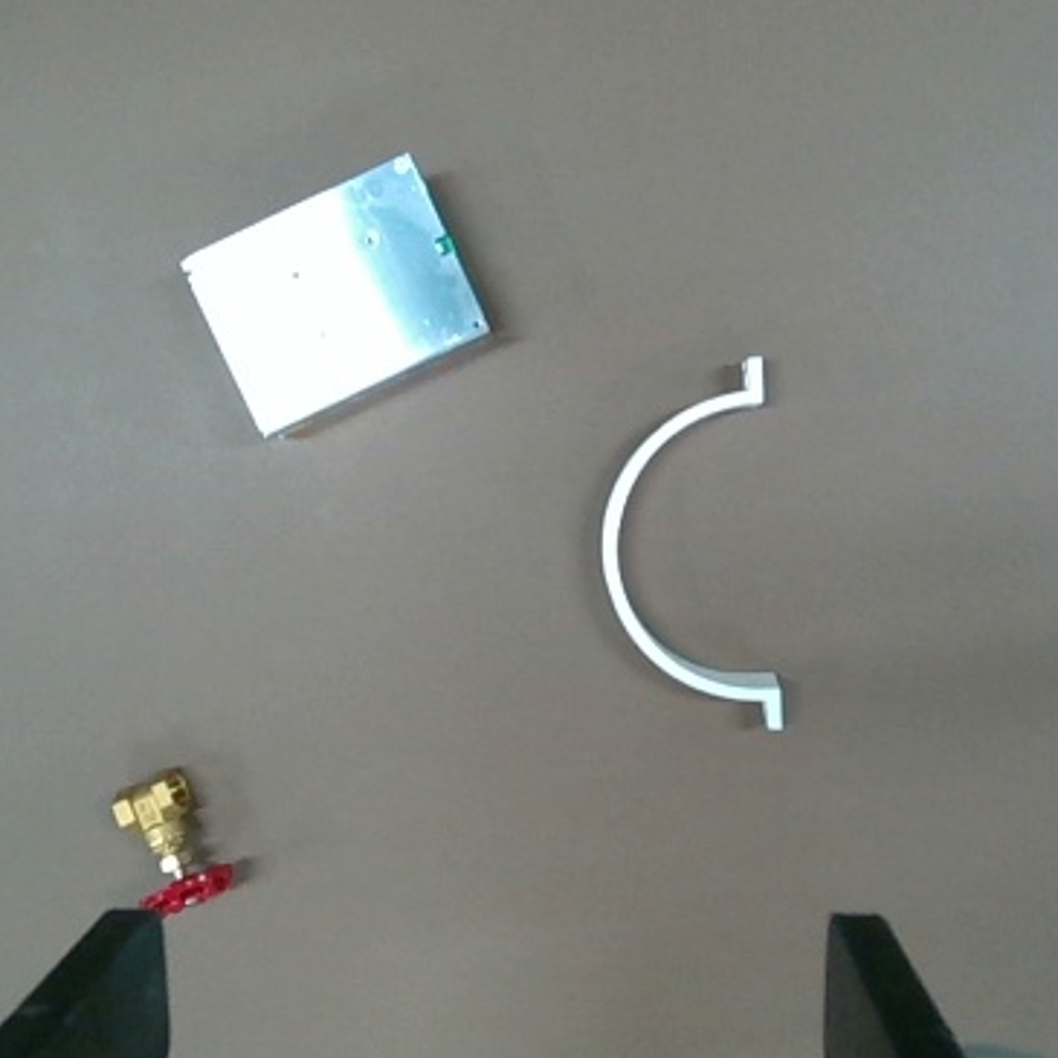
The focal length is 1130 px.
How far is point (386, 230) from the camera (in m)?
0.570
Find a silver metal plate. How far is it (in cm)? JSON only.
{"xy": [328, 300], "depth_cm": 57.3}
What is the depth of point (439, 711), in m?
0.631
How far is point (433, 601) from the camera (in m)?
0.626
